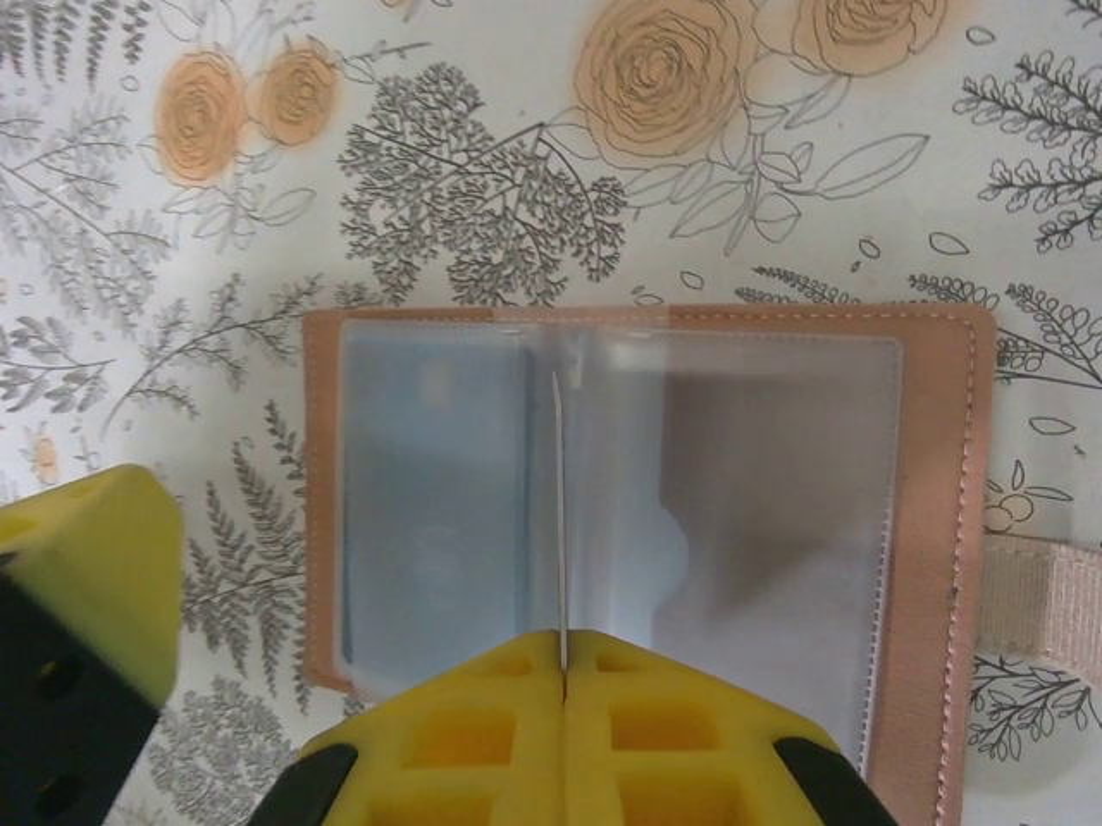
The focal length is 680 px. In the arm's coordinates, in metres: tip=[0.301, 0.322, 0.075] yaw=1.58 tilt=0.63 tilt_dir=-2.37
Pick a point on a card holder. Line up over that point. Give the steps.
Card holder: at (758, 499)
Spot straight below the gripper: (681, 578)
Error right in the picture ≈ 0.016 m
Error up in the picture ≈ 0.018 m
Picture right, in the arm's axes = (cos(yaw), sin(yaw)) = (cos(1.58), sin(1.58)) = (-0.009, 1.000)
Picture up, in the arm's axes = (-sin(yaw), cos(yaw)) = (-1.000, -0.009)
Move = error right × picture right + error up × picture up = 0.016 × (-0.009, 1.000) + 0.018 × (-1.000, -0.009) = (-0.018, 0.016) m
New position = tip + move = (0.301, 0.322) + (-0.018, 0.016) = (0.283, 0.338) m
Distance to move = √((-0.018)² + 0.016²) = 0.024 m
Already lined up (within 0.02 m)? 0.024 ≥ 0.02, so no
